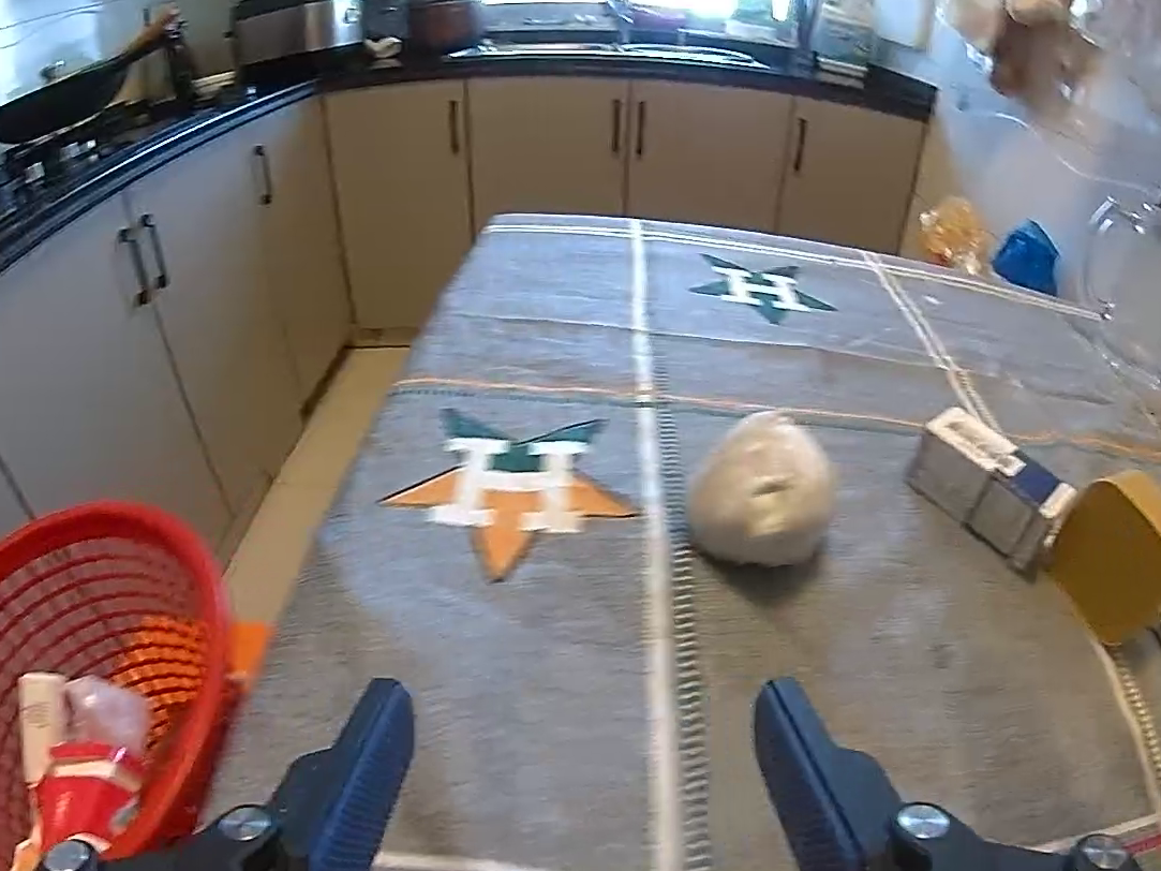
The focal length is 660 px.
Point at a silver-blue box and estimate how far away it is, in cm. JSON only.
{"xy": [987, 492], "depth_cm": 25.8}
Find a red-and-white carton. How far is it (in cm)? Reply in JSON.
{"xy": [73, 771], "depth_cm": 21.3}
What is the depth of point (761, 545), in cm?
23.1
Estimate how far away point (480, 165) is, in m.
1.38
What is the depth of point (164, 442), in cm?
91.8
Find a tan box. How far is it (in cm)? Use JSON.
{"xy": [1121, 549], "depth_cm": 21.1}
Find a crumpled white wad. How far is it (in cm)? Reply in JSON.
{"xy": [765, 488], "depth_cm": 22.4}
